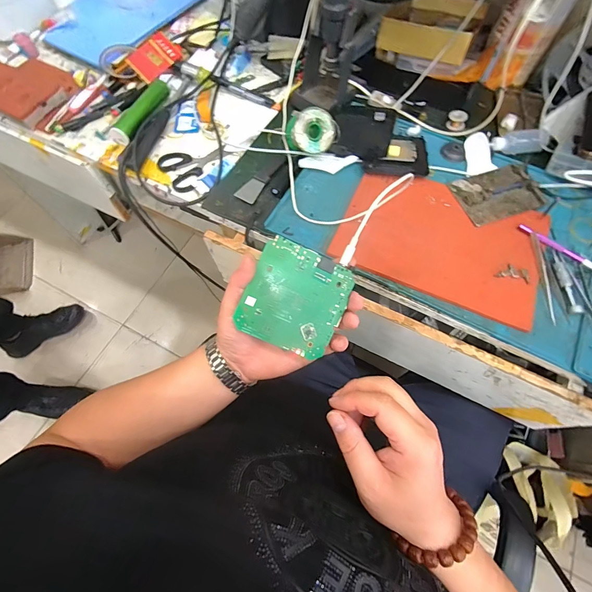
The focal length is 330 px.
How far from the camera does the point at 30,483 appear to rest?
0.22 meters

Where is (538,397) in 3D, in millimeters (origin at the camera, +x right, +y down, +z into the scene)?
(335, 141, 455)

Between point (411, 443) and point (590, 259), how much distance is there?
0.44 metres

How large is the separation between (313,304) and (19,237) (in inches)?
65.63

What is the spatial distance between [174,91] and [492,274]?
0.65m

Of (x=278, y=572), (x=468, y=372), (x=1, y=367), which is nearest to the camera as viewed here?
(x=278, y=572)

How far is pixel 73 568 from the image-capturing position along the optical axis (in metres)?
0.21

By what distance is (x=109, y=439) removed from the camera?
0.36 metres

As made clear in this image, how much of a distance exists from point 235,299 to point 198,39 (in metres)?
0.70

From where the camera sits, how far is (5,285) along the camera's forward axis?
54.44 inches

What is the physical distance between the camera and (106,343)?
4.141 feet

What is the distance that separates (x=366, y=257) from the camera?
1.525 ft

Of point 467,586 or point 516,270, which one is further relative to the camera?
point 516,270

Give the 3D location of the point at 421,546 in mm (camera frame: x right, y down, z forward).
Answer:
(103, 205, 270)

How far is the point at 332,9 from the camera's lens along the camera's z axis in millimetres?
481

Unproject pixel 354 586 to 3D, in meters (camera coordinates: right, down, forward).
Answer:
(0.037, 0.186, 0.210)

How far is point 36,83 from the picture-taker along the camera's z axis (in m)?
0.64

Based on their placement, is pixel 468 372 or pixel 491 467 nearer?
pixel 468 372

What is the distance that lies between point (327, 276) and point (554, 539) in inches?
36.01

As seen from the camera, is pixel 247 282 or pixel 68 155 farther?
pixel 68 155

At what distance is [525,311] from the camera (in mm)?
436

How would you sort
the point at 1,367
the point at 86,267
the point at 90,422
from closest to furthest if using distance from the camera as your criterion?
1. the point at 90,422
2. the point at 1,367
3. the point at 86,267

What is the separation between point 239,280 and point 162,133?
0.44m
